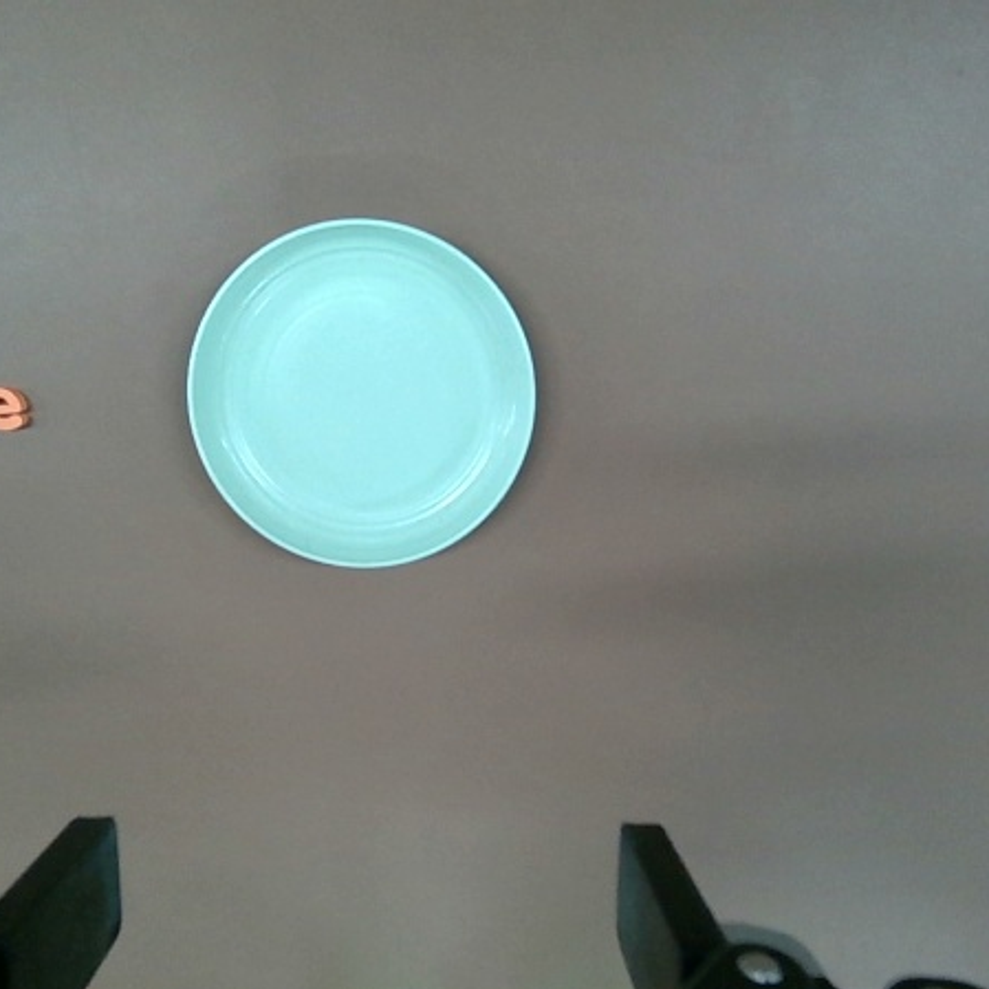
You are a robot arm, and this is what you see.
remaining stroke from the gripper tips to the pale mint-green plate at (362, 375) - 35.5 cm
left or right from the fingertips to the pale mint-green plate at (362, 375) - Left
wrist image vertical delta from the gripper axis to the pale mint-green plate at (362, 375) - Up: 11.2 cm
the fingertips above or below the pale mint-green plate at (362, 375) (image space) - Below
